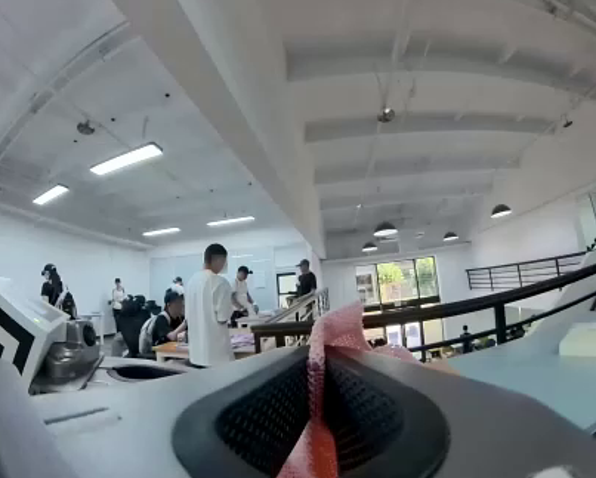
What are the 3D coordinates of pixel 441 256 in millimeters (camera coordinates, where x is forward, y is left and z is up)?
(6706, -4869, -629)

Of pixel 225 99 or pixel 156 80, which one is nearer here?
pixel 225 99

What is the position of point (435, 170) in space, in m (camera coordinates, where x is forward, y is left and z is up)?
(4.755, -3.365, 1.679)

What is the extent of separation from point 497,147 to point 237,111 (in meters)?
6.086

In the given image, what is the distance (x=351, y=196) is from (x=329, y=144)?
2.536 m

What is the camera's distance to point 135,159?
2.427 m

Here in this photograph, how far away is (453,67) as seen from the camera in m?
2.035

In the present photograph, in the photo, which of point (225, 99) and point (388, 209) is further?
point (388, 209)

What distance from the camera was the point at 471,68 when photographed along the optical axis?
1.989 meters

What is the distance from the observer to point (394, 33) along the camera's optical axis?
1.868 m

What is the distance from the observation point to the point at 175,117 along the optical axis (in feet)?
9.736

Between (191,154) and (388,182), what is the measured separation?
188.21 inches

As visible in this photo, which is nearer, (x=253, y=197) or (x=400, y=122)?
(x=400, y=122)

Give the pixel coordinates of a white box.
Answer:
[590,336]

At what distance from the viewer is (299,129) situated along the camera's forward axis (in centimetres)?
337.0

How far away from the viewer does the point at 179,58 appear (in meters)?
0.748

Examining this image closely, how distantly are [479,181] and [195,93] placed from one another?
7461mm

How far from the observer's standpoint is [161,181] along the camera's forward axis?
4739mm
